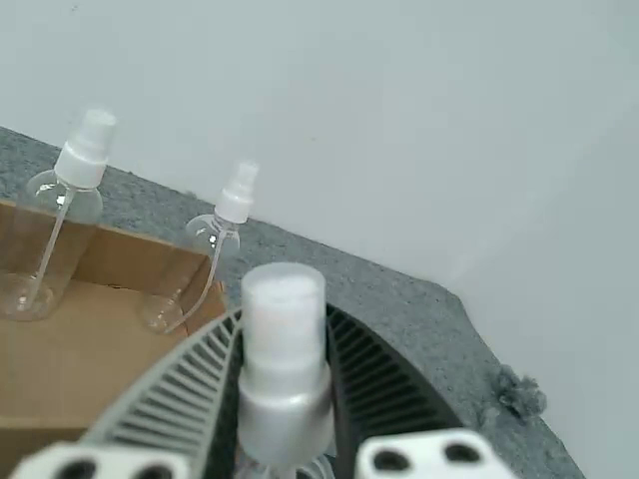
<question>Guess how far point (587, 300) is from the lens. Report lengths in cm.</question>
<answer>70.0 cm</answer>
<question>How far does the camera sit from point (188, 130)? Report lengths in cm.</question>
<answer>57.6 cm</answer>
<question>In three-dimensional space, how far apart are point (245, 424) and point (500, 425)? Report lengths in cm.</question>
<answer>59.8 cm</answer>
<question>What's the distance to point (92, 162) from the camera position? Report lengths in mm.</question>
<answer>301 mm</answer>
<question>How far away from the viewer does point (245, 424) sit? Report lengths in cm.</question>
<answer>11.4 cm</answer>
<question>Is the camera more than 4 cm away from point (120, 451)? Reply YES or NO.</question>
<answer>YES</answer>
